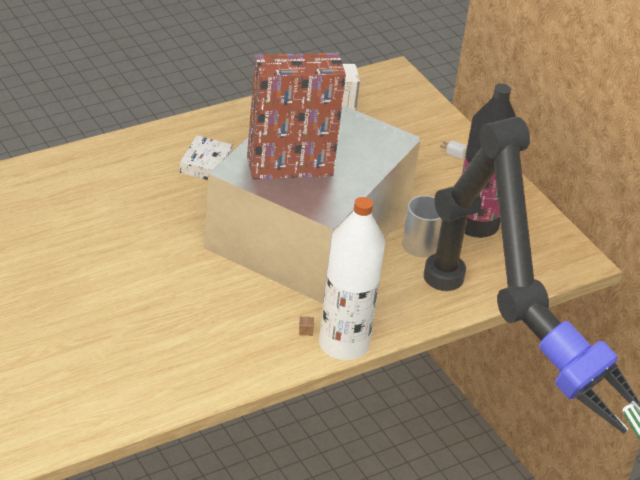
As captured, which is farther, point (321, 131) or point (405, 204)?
point (405, 204)

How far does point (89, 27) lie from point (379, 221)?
233.1 centimetres

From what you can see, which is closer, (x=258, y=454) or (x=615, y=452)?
(x=615, y=452)

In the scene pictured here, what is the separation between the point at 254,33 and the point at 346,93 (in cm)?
191.9

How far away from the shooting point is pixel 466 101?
375.5cm

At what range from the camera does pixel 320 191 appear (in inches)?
116.55

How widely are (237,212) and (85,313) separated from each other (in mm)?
318

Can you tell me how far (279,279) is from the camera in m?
3.020

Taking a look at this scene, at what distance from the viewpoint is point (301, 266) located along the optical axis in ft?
9.754

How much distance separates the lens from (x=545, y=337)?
2.652 metres

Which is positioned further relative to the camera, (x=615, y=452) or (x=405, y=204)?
(x=615, y=452)

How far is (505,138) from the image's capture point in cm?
273.6

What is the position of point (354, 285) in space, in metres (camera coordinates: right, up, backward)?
(0.057, -0.075, -2.782)

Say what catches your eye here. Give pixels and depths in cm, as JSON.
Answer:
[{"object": "bottle", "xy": [352, 284], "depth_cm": 278.1}, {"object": "charger", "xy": [455, 149], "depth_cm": 334.2}]

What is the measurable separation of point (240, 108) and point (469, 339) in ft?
3.088

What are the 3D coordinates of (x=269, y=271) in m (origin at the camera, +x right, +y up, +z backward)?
(-0.090, -0.056, -3.023)

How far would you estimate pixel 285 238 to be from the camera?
2956mm

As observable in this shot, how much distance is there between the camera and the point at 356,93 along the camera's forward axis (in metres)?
3.369
